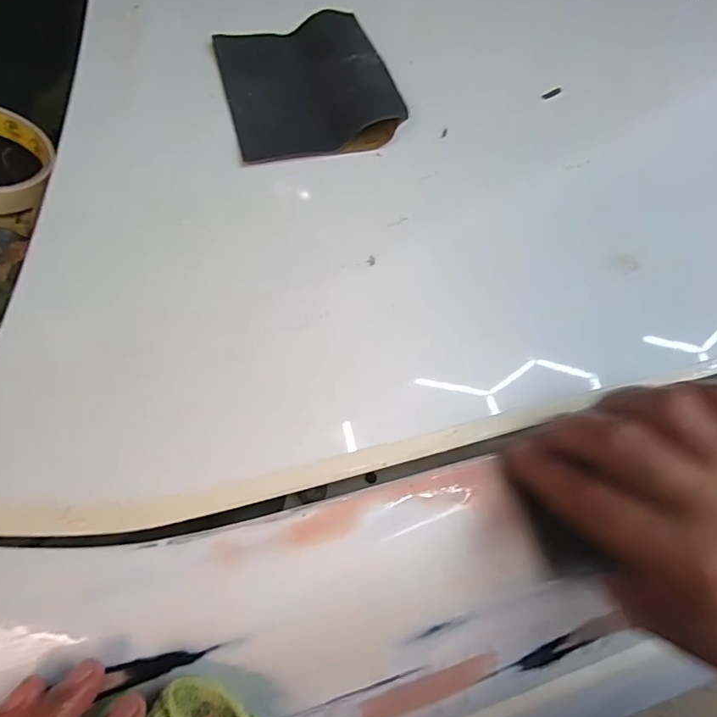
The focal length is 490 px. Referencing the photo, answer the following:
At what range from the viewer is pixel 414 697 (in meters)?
0.30

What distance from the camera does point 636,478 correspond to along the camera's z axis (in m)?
0.19

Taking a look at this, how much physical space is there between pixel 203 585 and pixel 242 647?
0.03m

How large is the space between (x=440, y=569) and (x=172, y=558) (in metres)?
0.12

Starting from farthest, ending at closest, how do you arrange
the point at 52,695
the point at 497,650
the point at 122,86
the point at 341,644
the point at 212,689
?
the point at 122,86 > the point at 497,650 > the point at 341,644 > the point at 212,689 > the point at 52,695

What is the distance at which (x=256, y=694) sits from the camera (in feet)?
0.74

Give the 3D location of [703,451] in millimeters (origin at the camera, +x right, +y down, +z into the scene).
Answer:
(135, 36, 189)

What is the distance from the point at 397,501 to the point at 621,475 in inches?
3.82

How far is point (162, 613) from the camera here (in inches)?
8.05

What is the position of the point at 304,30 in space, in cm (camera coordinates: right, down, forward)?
(-4.1, -24.8, 36.6)

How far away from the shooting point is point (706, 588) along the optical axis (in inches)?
6.97

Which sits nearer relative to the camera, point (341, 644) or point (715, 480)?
point (715, 480)

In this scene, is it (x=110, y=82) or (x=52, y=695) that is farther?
(x=110, y=82)

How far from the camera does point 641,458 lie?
0.634 ft

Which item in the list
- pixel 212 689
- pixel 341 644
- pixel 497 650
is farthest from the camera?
pixel 497 650

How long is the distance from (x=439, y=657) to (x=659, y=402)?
0.18m

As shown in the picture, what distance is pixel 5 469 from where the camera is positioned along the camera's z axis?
219 mm

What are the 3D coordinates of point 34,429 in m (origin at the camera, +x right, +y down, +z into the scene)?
(-0.153, 0.033, 0.230)

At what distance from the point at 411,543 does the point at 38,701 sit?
156 millimetres

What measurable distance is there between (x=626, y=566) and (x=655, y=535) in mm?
18

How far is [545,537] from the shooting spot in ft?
0.69

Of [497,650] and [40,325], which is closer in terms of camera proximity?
[40,325]

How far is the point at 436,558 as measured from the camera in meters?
0.24
